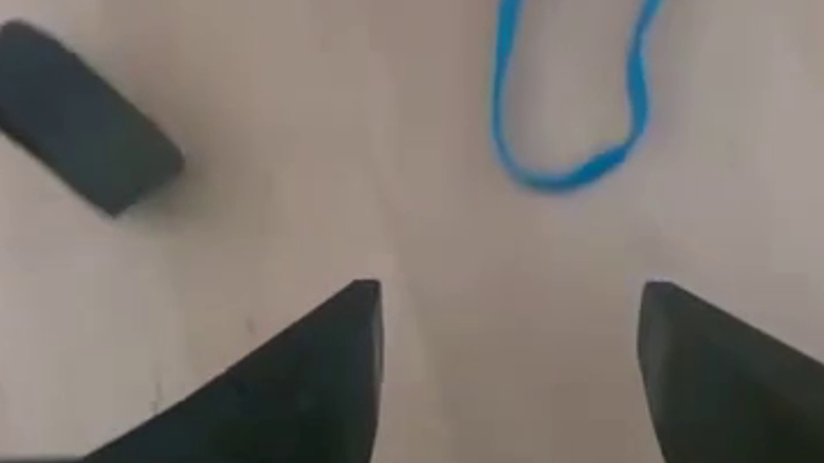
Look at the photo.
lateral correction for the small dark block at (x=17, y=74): Left: 97 mm
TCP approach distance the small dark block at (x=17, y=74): 55 mm
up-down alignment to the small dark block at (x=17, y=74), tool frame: Up: 28 mm
